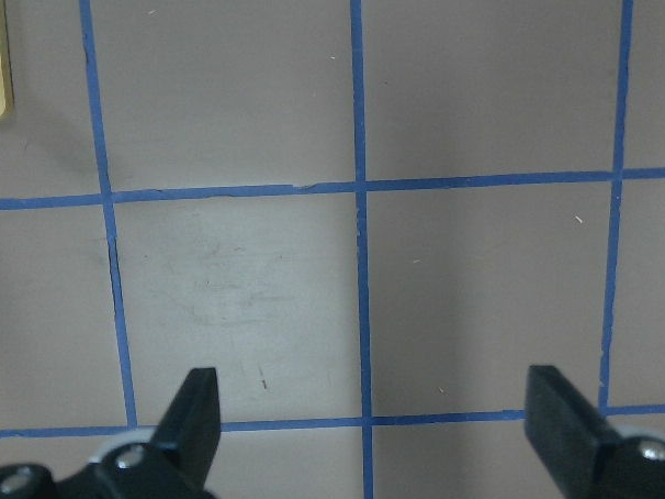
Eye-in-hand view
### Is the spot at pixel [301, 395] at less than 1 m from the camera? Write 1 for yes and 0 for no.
1

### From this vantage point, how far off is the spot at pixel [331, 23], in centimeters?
45.3

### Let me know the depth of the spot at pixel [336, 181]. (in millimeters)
477

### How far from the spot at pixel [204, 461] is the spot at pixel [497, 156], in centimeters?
41.4

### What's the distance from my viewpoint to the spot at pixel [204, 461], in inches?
5.1

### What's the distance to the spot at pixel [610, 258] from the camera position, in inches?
19.2

